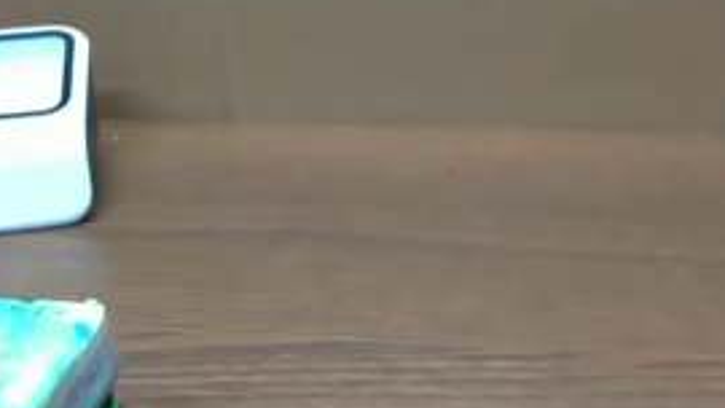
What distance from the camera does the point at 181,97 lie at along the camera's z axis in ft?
2.138

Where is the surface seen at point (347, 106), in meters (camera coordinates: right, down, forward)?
(-0.011, -0.072, 0.635)

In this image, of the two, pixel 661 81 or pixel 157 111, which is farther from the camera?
pixel 157 111

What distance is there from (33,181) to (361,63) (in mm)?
238

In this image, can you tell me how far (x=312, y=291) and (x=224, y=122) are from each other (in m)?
0.238

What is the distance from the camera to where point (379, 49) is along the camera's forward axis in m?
0.611

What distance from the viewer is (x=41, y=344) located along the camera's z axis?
0.240 meters

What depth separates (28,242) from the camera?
1.651ft

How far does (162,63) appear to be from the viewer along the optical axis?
0.640 meters

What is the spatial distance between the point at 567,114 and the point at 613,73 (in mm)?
42

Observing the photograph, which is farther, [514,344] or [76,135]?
[76,135]

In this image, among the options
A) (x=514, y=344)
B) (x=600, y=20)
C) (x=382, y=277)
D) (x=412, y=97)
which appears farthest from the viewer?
(x=412, y=97)

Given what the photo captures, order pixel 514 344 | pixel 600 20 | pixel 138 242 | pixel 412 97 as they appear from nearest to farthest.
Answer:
pixel 514 344 → pixel 138 242 → pixel 600 20 → pixel 412 97

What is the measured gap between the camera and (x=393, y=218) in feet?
1.694

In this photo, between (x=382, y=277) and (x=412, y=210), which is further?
(x=412, y=210)

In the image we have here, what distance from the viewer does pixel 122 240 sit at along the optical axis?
0.504 metres

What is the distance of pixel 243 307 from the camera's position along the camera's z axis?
0.444m

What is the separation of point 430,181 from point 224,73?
0.605ft

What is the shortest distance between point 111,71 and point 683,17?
0.410m

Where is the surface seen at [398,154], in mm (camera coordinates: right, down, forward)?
(25, -35, 594)

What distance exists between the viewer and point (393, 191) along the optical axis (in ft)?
1.795

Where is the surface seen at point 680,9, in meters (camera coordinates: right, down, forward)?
(0.211, -0.129, 0.568)

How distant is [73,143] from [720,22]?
1.371 feet
